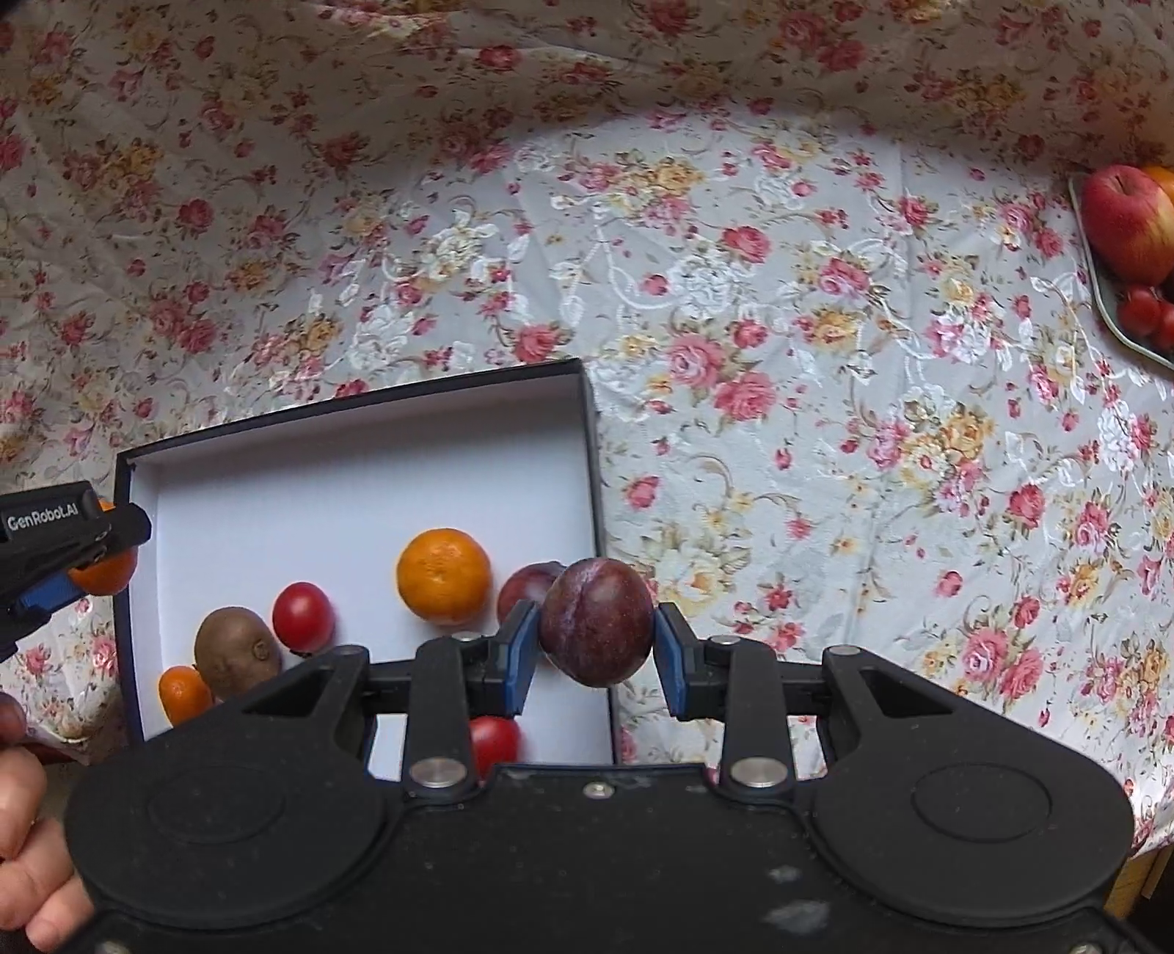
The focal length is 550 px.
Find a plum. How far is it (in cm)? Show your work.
Location: (596, 610)
Opposite edges: (595, 558), (595, 687)
Size in the image = 687 - 558 = 129 px
Real size ≈ 3.1 cm
Distance = focal length · real size / size in the image = 550 · 3.1 / 129 = 13.2 cm
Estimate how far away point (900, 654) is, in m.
0.212
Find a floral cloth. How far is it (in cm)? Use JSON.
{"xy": [797, 233], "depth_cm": 25.6}
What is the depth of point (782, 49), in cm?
23.5
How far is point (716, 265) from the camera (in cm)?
25.9
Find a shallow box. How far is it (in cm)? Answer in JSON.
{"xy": [320, 494], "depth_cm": 26.4}
